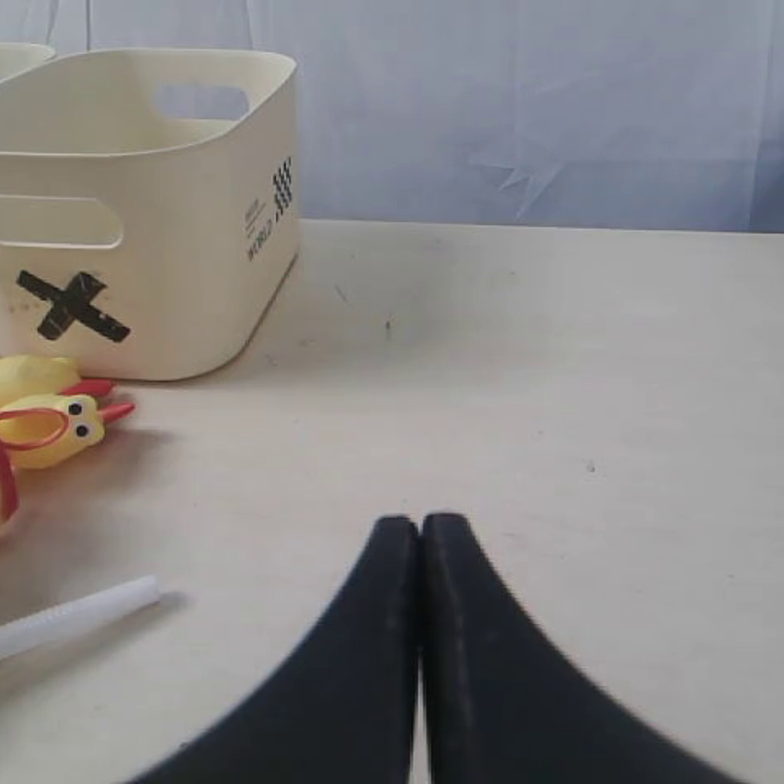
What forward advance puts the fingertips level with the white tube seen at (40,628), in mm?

164 mm

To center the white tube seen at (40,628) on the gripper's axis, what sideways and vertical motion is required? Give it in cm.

left: 14.8 cm, down: 14.1 cm

